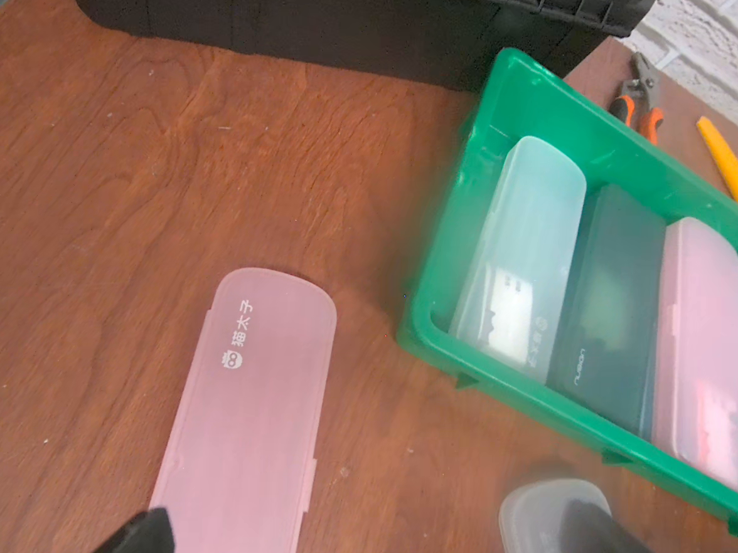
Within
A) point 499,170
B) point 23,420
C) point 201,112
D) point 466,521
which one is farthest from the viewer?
point 499,170

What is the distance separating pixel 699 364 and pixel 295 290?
1.012 feet

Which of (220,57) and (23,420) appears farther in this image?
(220,57)

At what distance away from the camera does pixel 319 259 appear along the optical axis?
0.290 metres

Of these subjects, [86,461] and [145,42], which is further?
[145,42]

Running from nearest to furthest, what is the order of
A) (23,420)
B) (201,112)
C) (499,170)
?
(23,420), (201,112), (499,170)

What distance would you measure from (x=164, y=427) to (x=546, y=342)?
254 mm

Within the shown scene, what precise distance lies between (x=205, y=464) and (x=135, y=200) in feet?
0.513

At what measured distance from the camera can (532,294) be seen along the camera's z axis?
31.4 centimetres

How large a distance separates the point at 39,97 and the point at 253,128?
0.130 metres

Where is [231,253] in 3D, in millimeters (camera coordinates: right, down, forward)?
(-89, -13, 272)

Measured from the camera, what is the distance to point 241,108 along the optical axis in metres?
0.308

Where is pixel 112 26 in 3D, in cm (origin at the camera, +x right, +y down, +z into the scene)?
(-17.7, -16.1, 29.4)

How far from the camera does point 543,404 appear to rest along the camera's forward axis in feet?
0.768

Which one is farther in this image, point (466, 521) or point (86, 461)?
point (466, 521)

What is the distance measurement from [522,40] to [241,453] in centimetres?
34.3

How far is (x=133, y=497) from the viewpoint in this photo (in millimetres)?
215

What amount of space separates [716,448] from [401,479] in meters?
0.230

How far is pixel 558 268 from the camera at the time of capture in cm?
33.2

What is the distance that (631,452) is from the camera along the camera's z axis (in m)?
0.245

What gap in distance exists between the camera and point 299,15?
0.299 meters

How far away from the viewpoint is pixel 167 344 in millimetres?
243

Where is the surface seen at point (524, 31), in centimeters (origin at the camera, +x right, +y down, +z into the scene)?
(12.0, -17.7, 32.7)
